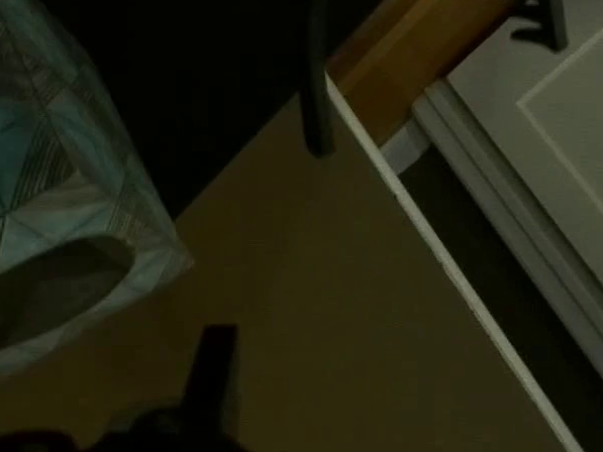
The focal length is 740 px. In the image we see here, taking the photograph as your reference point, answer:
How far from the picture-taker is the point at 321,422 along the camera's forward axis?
0.588 m

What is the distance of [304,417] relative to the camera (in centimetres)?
59.4

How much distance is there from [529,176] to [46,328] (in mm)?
1705

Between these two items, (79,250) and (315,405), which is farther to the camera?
(315,405)

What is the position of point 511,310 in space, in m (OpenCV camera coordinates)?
(0.554, 0.224, 1.951)

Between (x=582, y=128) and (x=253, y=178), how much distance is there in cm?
137.0

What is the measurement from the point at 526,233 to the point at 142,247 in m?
1.706

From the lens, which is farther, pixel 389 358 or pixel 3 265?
pixel 389 358

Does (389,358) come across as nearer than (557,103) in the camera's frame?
Yes

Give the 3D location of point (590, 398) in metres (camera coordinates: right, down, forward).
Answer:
(0.724, 0.433, 1.841)

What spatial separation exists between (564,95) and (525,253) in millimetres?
398

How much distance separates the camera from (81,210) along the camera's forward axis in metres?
0.262

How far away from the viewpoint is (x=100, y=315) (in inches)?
13.30

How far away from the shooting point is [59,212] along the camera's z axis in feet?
0.839

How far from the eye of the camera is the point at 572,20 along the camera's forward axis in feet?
5.907

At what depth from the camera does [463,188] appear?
201.4 cm

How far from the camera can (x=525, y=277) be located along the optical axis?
1.921 metres

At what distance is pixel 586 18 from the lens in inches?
70.19

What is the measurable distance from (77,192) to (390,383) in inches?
15.18

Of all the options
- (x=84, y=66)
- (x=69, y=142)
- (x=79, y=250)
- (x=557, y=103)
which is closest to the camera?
(x=69, y=142)

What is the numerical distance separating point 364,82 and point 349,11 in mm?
1367

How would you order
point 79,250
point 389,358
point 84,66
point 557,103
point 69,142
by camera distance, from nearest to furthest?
1. point 69,142
2. point 79,250
3. point 84,66
4. point 389,358
5. point 557,103

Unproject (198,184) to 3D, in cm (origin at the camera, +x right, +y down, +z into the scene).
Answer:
(-7.5, -3.0, 54.4)
